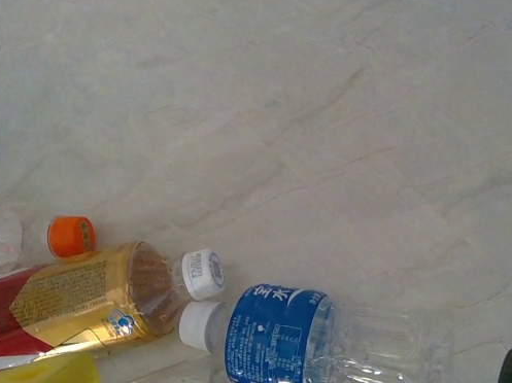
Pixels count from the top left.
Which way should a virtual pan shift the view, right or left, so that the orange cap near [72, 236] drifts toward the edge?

Right

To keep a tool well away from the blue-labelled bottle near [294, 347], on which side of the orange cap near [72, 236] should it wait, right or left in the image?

Left

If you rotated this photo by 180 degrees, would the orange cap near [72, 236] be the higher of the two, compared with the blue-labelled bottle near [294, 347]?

No

